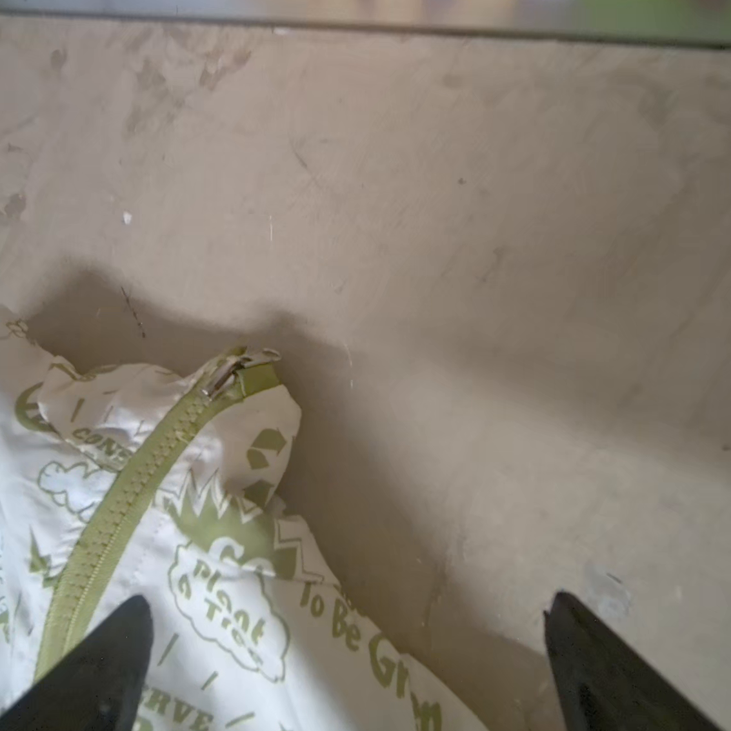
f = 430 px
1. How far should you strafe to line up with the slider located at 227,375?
left: 4.4cm
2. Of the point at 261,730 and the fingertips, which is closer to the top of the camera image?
the fingertips
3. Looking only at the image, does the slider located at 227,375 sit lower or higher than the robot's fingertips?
higher
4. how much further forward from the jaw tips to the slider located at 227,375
7.6cm
